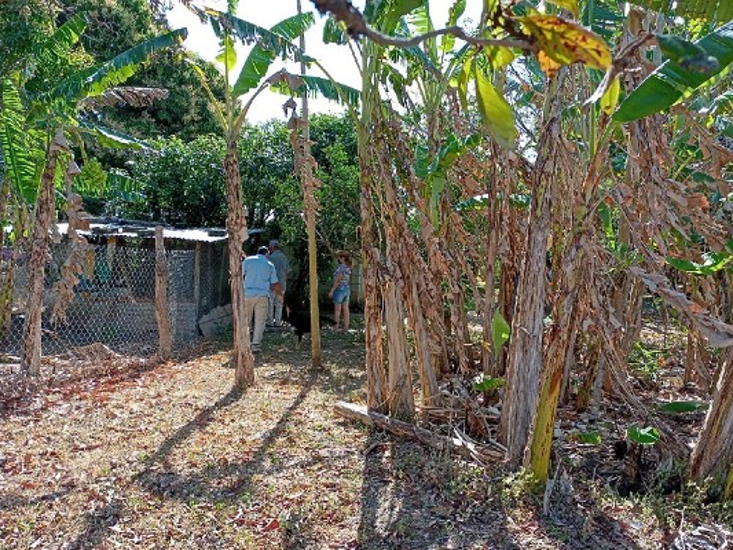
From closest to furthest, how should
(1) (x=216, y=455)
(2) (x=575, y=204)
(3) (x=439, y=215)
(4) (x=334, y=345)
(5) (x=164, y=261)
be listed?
(2) (x=575, y=204) < (1) (x=216, y=455) < (3) (x=439, y=215) < (5) (x=164, y=261) < (4) (x=334, y=345)

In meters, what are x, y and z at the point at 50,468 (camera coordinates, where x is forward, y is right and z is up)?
(4.97, -2.16, -1.32)

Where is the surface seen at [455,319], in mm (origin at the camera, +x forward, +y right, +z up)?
(6254, 780, -390)

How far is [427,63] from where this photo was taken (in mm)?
4411

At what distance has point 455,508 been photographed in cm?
431

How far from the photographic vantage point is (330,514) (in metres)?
4.22

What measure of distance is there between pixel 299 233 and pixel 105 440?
25.8 ft

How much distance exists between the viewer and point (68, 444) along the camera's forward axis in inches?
216

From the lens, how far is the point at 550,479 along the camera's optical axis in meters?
4.51

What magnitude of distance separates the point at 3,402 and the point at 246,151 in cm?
827

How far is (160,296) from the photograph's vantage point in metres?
8.85

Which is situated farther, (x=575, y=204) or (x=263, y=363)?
(x=263, y=363)

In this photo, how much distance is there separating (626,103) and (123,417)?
5.08 meters

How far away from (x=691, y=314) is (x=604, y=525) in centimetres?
130

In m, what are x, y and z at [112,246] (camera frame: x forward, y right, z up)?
(11.47, -4.03, 0.45)

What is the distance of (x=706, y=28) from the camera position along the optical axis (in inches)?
207

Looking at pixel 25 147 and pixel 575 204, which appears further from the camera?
pixel 25 147

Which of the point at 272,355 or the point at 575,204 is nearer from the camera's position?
the point at 575,204

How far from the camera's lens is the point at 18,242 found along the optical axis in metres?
9.53

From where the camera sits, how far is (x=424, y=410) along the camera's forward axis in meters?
5.69

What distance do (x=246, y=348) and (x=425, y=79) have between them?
3.38m

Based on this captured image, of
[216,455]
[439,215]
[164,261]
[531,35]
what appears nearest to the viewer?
[531,35]

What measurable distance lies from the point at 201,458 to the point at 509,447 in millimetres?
2189
